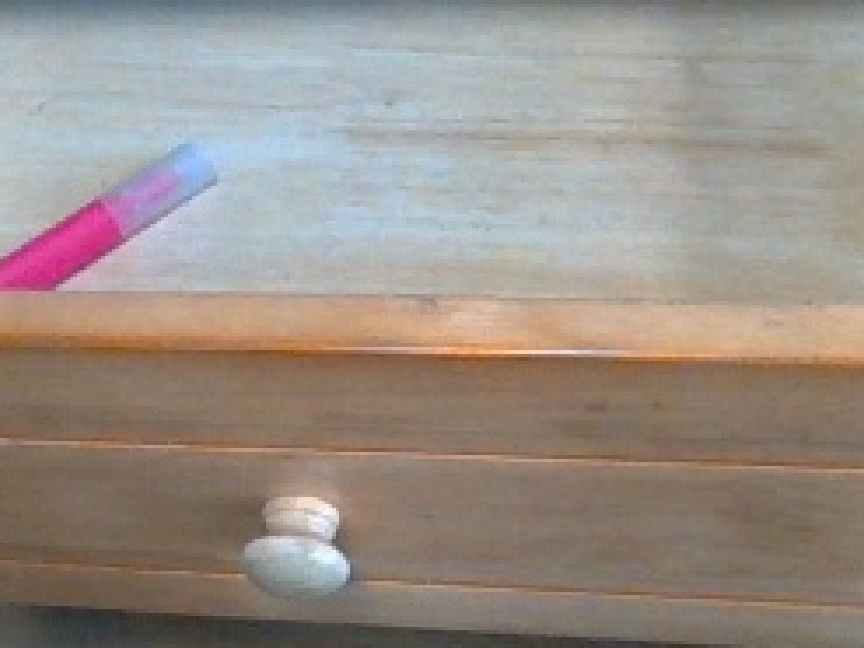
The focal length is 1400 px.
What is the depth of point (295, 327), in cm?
27.0
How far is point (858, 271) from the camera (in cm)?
38.0
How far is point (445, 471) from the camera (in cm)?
30.0
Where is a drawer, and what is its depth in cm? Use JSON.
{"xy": [641, 260], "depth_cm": 39.4}
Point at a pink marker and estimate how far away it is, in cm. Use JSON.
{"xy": [183, 173], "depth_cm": 42.2}
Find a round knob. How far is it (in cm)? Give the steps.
Location: (292, 565)
Opposite edges: (295, 499), (295, 597)
Size in pixels = 597 − 499 = 98 px
Real size ≈ 2.3 cm
Depth = focal length × real size ÷ size in pixels = 1400 × 2.3 ÷ 98 = 32.9 cm
